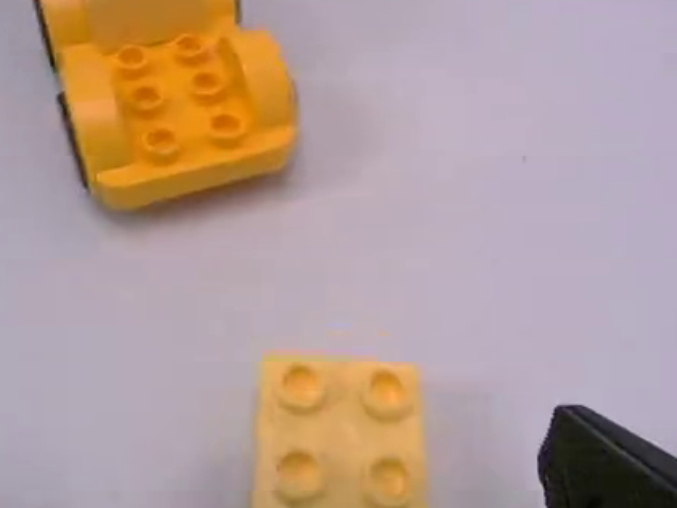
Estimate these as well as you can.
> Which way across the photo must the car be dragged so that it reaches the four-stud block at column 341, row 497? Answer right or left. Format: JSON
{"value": "right"}
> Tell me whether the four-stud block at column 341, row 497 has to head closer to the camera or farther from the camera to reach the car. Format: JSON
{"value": "farther"}
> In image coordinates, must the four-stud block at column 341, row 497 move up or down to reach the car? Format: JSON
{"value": "up"}
